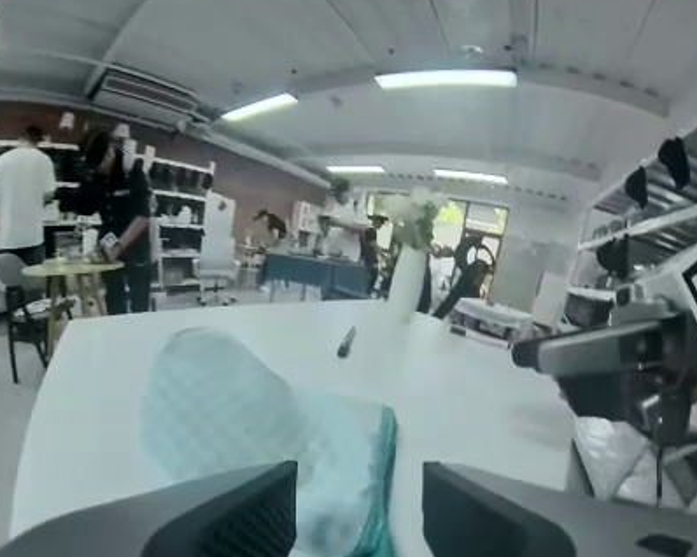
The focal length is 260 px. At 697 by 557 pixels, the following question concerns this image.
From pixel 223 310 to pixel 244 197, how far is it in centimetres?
487.4

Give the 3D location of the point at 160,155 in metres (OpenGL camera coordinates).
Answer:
(-2.715, 1.921, -3.434)

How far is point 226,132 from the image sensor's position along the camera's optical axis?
167.46 inches

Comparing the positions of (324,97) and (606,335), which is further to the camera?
(324,97)

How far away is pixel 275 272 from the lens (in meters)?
2.559

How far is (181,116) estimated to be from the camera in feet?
10.898

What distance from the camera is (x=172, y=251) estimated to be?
136.07 inches

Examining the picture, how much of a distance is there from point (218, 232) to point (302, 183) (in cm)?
244.6

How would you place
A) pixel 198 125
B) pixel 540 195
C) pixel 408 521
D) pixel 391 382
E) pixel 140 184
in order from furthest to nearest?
pixel 540 195, pixel 198 125, pixel 140 184, pixel 391 382, pixel 408 521

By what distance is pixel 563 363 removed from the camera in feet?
0.502

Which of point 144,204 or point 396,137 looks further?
point 396,137

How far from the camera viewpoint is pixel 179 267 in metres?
3.610

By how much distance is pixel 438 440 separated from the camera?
20.0 cm

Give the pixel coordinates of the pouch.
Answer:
(253, 417)

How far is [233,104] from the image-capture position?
3.543 m

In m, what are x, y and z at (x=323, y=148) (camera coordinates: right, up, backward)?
(-0.493, 2.543, -5.091)

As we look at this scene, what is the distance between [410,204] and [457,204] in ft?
18.031

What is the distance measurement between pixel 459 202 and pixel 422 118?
7.974 feet
